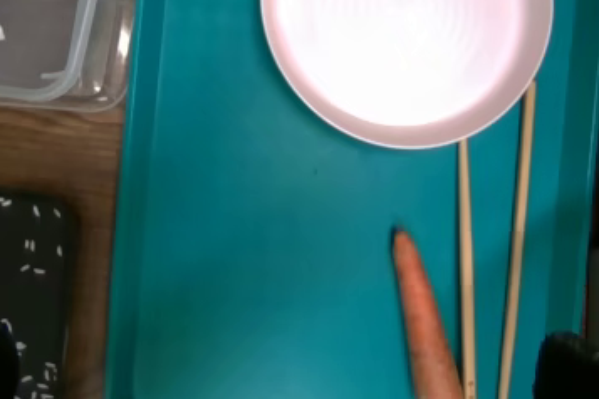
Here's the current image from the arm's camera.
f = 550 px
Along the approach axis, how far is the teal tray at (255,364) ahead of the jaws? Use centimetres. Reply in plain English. Ignoring sideways offset, the teal tray at (255,364) is ahead of the fingertips along the gripper's pointing direction by 18.6 centimetres.
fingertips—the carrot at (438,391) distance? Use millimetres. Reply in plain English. The gap from the gripper tips to the carrot at (438,391) is around 282 millimetres.
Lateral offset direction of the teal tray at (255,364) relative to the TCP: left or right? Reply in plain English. Measured against the claw, the teal tray at (255,364) lies left.
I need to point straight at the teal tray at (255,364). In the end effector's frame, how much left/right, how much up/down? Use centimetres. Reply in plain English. The alignment correction needed for the teal tray at (255,364) in the end effector's frame is 1.5 centimetres to the left and 20.1 centimetres down.
